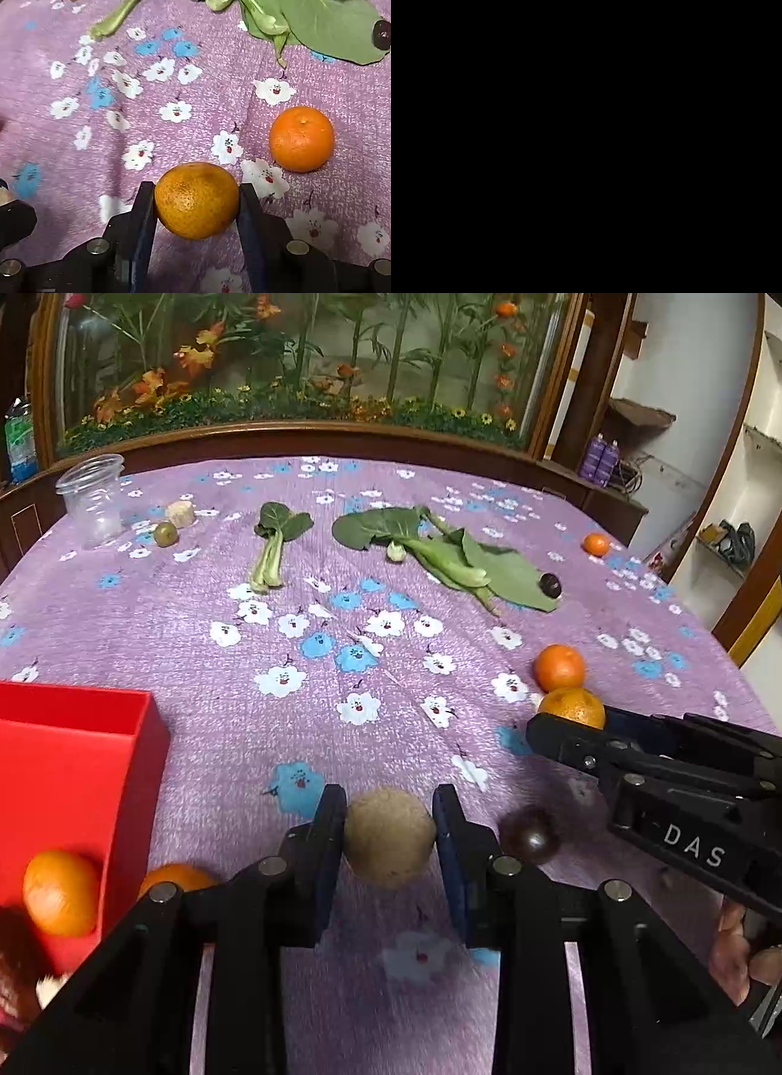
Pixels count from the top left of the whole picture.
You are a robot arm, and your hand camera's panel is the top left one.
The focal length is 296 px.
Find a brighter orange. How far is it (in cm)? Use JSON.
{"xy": [302, 139], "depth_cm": 13.3}
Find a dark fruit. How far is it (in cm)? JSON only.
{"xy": [383, 35], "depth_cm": 18.8}
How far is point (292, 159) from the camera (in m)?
0.135
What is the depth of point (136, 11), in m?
0.290
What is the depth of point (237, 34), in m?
0.230
